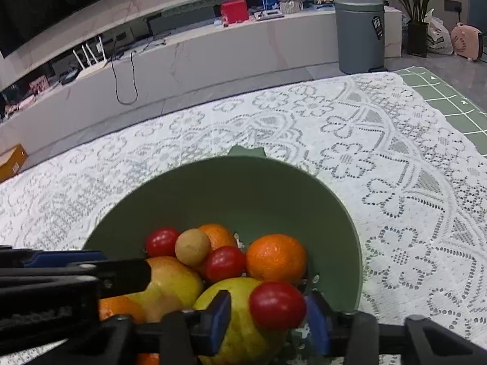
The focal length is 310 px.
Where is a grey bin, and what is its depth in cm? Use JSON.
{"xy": [361, 48], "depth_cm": 129.5}
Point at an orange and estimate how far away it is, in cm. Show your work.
Pixel: (275, 258)
Opposite edges: (246, 255), (306, 260)
Span in pixels = sqrt((306 - 246)^2 + (260 - 255)^2) = 60 px
Actual span ≈ 4.5 cm
Distance from the camera = focal length * actual span / span in pixels = 310 * 4.5 / 60 = 23.2 cm
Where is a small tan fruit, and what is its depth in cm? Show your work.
Pixel: (193, 243)
Opposite edges: (181, 262), (203, 231)
Span in pixels = sqrt((203 - 181)^2 + (262 - 231)^2) = 38 px
Actual span ≈ 2.8 cm
Distance from the camera = focal length * actual span / span in pixels = 310 * 2.8 / 38 = 22.8 cm
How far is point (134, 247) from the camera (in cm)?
24.1
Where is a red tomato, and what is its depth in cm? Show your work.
Pixel: (277, 306)
Opposite edges: (277, 281), (277, 330)
Span in pixels = 330 - 281 = 49 px
Actual span ≈ 2.5 cm
Distance from the camera = focal length * actual span / span in pixels = 310 * 2.5 / 49 = 15.8 cm
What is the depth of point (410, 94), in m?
0.43
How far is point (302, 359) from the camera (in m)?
0.21
